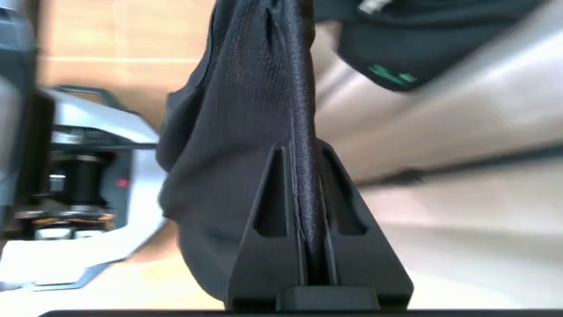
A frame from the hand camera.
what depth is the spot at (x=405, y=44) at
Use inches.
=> 23.8 in
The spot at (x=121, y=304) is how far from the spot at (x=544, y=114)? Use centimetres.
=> 123.2 cm
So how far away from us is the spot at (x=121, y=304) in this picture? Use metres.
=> 0.960 m
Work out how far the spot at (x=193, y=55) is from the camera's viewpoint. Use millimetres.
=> 1131 mm
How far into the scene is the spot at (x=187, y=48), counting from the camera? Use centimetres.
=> 112.7 cm
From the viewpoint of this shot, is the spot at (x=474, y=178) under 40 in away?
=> yep
